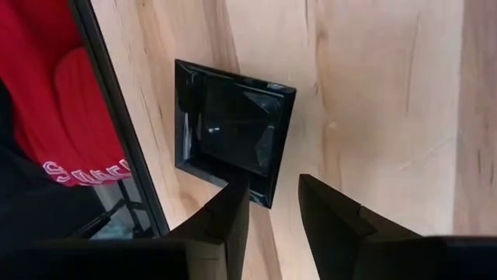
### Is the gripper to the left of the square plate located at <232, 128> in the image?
No.

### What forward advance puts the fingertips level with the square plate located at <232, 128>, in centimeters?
Roughly 3.0 cm.

